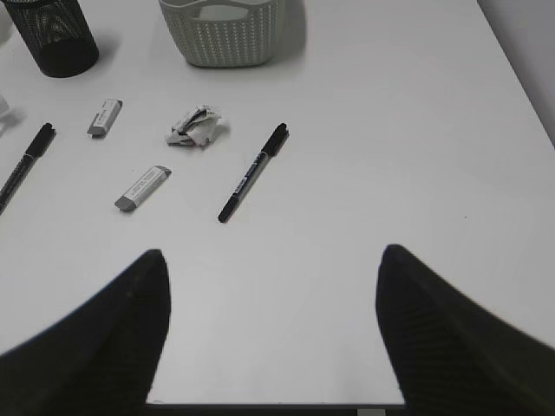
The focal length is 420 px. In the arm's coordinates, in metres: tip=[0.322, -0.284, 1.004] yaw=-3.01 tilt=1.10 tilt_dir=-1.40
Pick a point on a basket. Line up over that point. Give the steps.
Basket: pixel (218, 34)
Spot straight below the gripper: below the picture
Offset right in the picture ~ -0.069 m
Offset up in the picture ~ 0.400 m
Picture right, in the arm's axes = (cos(yaw), sin(yaw)) = (cos(-3.01), sin(-3.01)) = (-0.991, -0.131)
Picture up, in the arm's axes = (-sin(yaw), cos(yaw)) = (0.131, -0.991)
Move = offset right * picture right + offset up * picture up = -0.069 * (-0.991, -0.131) + 0.400 * (0.131, -0.991) = (0.121, -0.387) m
Goal = tip + move = (0.322, -0.284) + (0.121, -0.387) = (0.443, -0.671) m
Distance to move = sqrt(0.121**2 + (-0.387)**2) = 0.405 m
Lined up to begin with (within 0.02 m)? 0.405 >= 0.02, so no
